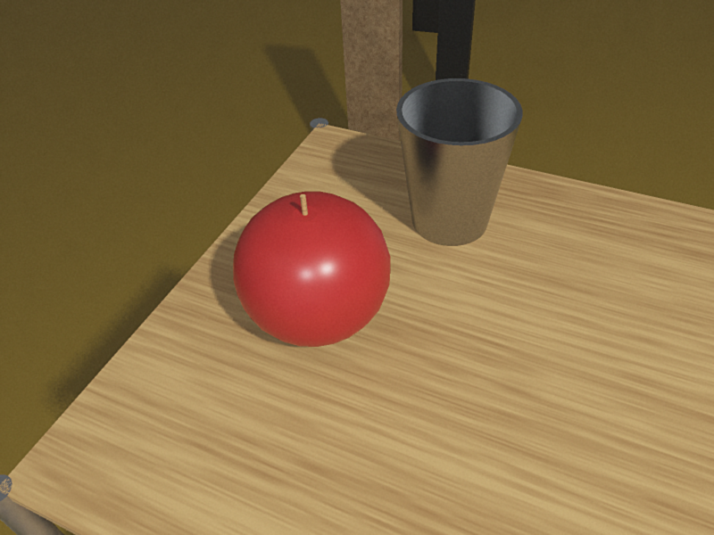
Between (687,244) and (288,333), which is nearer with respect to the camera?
(288,333)

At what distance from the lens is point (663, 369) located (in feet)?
0.983

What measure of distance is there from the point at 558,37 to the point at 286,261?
3224mm

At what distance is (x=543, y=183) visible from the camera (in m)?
0.403

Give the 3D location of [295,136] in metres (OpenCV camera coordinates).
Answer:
(-0.253, -0.541, 2.586)

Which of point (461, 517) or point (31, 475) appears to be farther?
point (31, 475)

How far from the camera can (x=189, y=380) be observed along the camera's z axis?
0.307 m

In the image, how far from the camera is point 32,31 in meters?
3.415

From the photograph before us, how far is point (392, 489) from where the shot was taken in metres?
0.264

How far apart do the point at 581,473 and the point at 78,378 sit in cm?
176.6

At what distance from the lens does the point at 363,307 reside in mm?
285

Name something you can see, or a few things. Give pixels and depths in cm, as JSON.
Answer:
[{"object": "cup", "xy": [455, 169], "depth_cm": 31.7}]

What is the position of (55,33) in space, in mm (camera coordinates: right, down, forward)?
(-1631, -1269, 3386)

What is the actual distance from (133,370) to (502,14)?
341.9cm

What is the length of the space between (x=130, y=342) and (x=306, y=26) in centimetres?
327.0

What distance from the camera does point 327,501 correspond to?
0.261m

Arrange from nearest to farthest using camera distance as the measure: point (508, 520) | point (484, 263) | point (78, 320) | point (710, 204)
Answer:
point (508, 520)
point (484, 263)
point (78, 320)
point (710, 204)

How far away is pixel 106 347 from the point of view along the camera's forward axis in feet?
6.073
